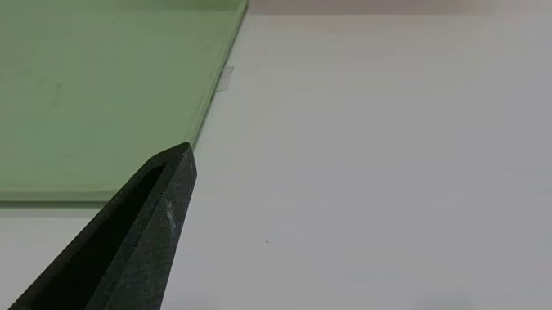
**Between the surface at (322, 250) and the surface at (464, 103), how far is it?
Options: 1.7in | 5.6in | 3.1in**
5.6in

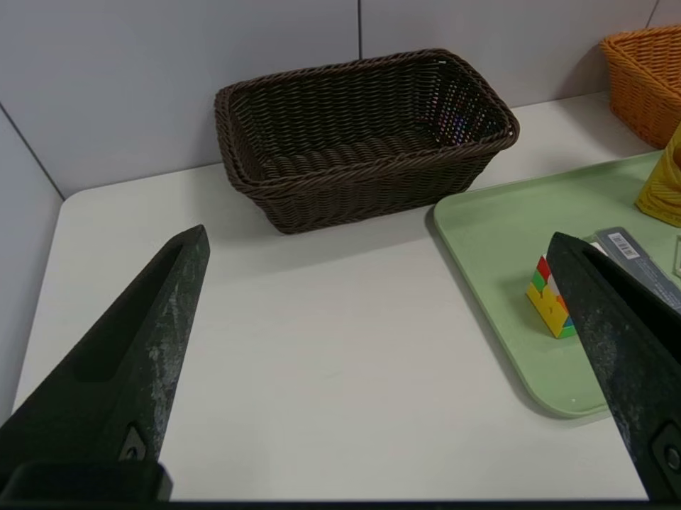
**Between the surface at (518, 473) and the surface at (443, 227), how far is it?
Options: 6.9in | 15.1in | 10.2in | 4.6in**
10.2in

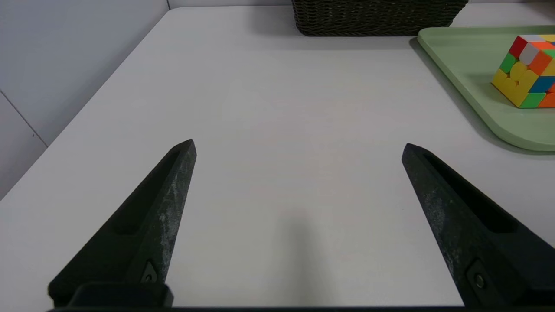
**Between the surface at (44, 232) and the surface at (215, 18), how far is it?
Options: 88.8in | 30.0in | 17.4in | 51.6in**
17.4in

